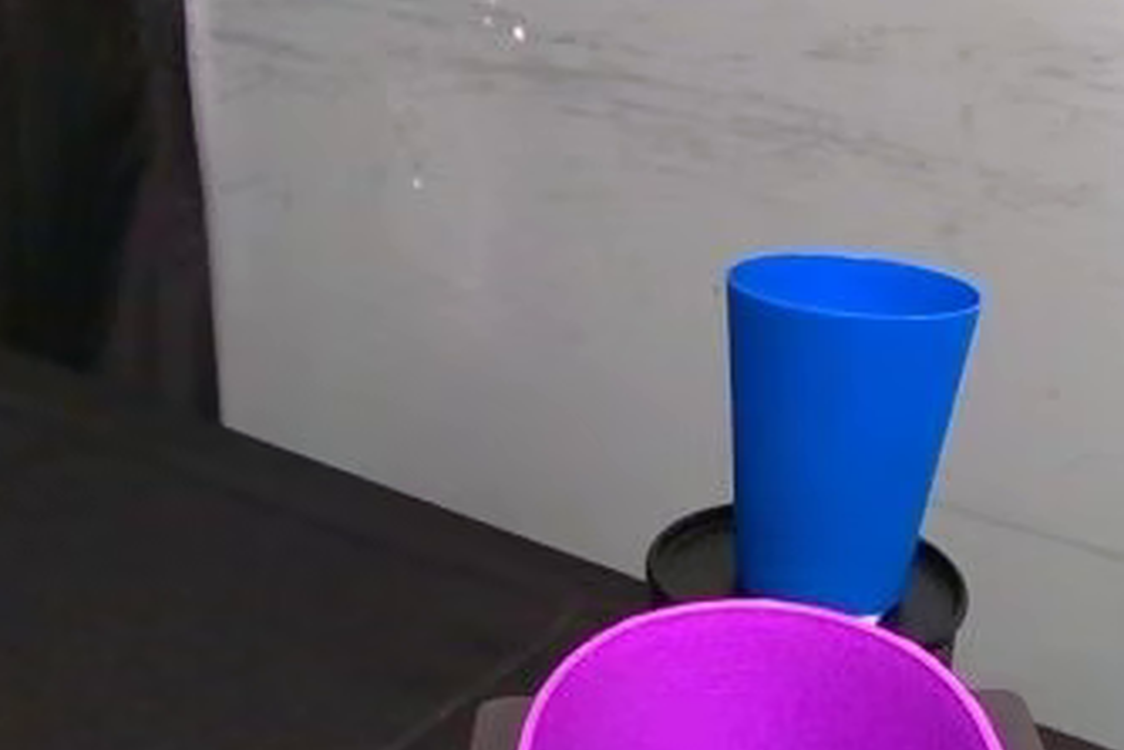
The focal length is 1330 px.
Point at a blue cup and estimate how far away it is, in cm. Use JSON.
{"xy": [846, 338], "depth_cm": 30.5}
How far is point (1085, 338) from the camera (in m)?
0.703
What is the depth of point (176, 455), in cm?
63.0
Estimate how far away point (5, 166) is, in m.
0.912
